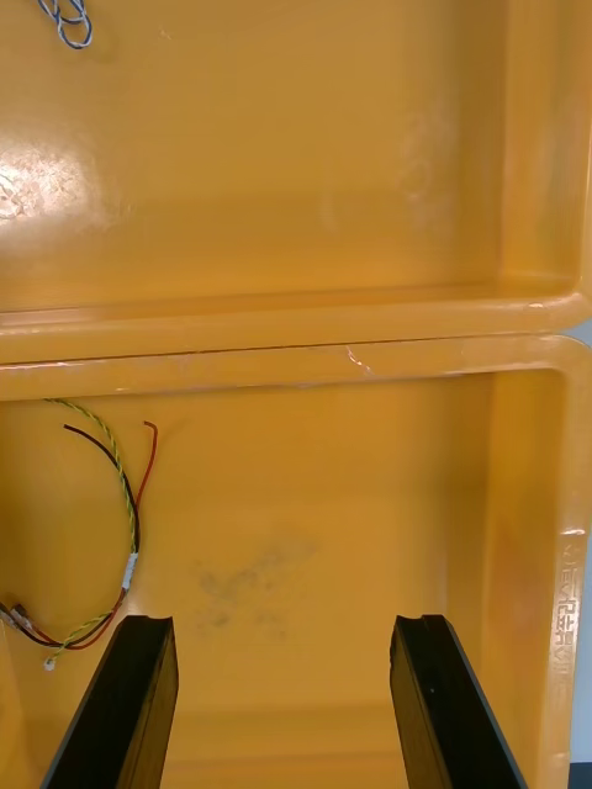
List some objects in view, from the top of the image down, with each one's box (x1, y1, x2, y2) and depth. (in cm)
1. yellow plastic tray: [0, 0, 592, 361], 24.2 cm
2. yellow plastic tray: [0, 337, 592, 789], 28.3 cm
3. wire harness: [0, 398, 158, 671], 30.1 cm

